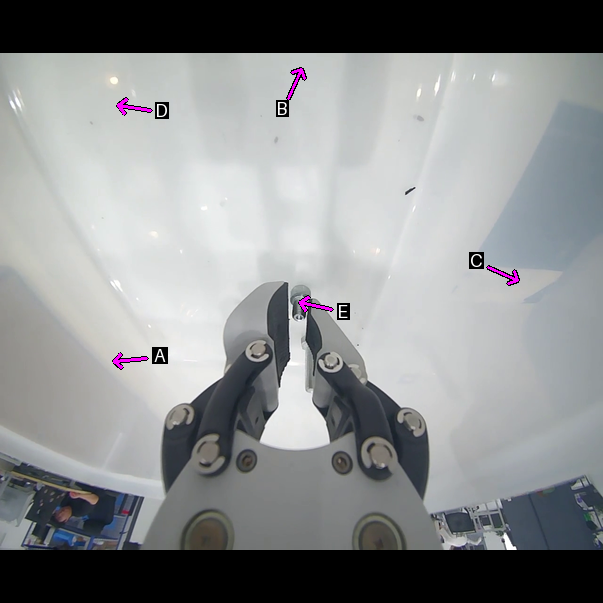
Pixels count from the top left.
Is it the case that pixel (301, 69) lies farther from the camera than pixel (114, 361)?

no

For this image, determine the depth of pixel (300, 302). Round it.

13 centimeters

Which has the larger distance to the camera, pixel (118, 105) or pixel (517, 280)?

pixel (517, 280)

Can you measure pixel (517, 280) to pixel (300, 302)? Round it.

13 centimeters

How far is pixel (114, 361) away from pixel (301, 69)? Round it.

27 centimeters

